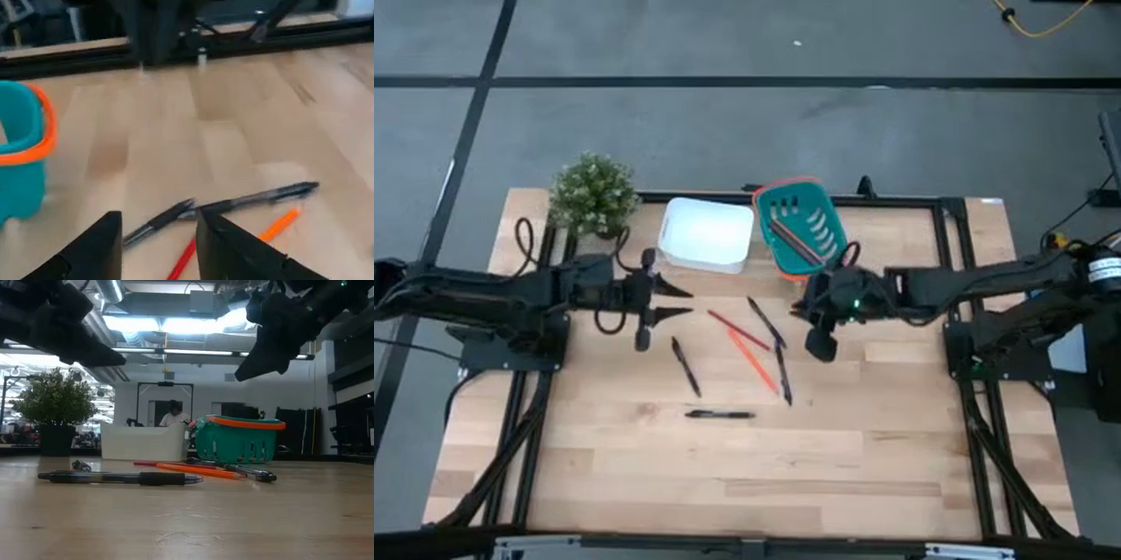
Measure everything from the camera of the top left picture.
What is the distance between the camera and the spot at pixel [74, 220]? 0.340m
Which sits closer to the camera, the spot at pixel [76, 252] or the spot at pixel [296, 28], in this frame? the spot at pixel [76, 252]
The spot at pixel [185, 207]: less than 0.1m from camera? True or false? false
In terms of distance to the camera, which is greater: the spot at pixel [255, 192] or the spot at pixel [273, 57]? the spot at pixel [273, 57]
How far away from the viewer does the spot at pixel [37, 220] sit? 0.340m
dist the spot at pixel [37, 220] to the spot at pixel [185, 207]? 0.149m
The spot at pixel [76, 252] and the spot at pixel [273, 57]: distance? 0.633m
